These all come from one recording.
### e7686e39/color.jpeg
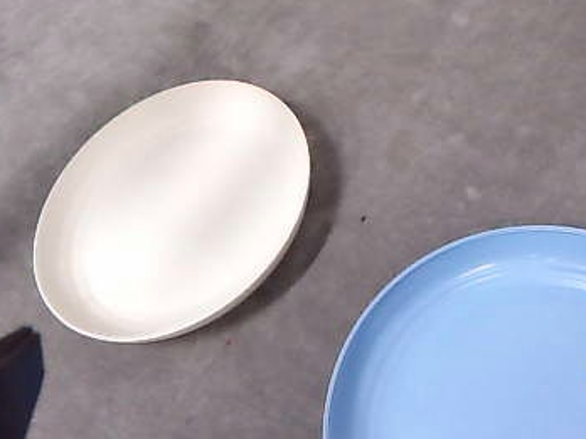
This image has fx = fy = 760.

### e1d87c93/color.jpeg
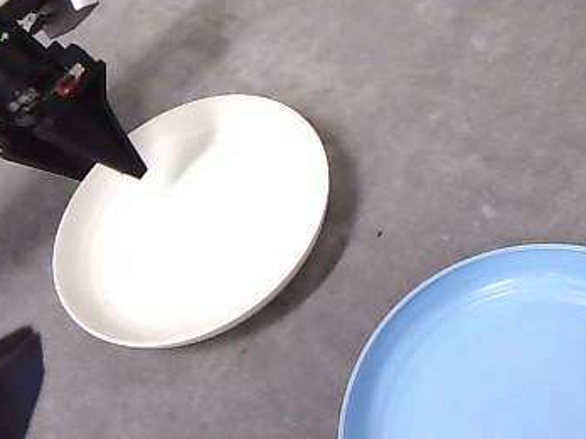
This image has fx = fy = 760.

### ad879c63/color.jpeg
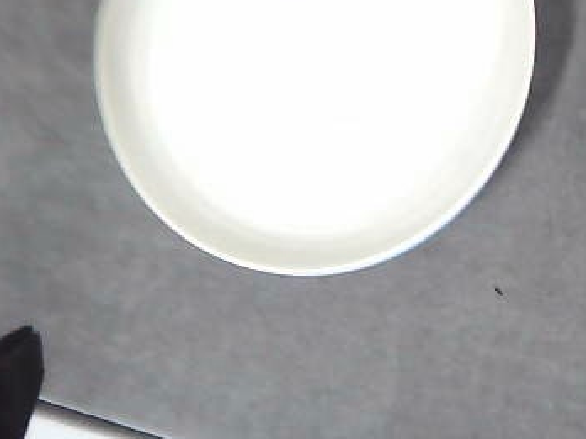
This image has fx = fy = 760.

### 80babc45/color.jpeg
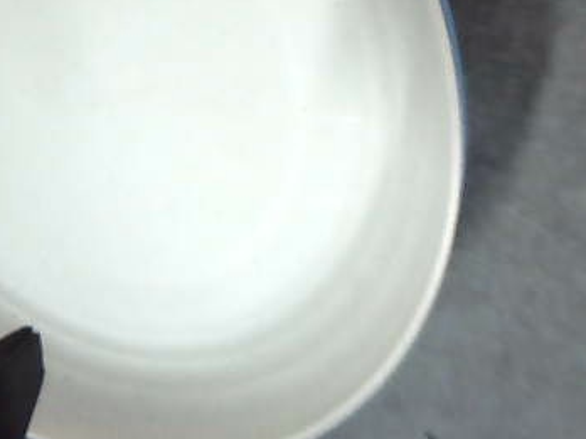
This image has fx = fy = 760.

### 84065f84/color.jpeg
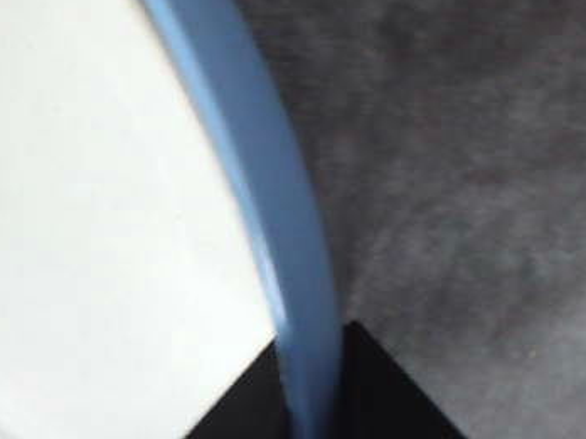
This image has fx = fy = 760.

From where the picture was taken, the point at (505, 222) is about 15.7 centimetres away.
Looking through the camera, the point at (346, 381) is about 10.6 centimetres away.
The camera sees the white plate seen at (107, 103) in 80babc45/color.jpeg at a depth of 21.5 centimetres.
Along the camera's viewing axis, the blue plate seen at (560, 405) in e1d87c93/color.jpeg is 37.5 centimetres out.
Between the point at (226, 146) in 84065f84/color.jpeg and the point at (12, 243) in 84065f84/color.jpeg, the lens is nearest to the point at (226, 146) in 84065f84/color.jpeg.
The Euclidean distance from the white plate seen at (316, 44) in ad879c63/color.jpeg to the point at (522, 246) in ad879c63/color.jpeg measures 13.4 centimetres.
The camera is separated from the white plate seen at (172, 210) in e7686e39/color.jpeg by 52.2 centimetres.
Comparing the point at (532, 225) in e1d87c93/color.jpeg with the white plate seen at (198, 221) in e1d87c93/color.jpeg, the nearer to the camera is the point at (532, 225) in e1d87c93/color.jpeg.
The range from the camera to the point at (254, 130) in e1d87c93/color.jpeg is 54.1 centimetres.
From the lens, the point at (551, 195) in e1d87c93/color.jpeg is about 44.1 centimetres away.
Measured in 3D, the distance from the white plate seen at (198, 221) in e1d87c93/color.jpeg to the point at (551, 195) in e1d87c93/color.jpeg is 23.4 centimetres.
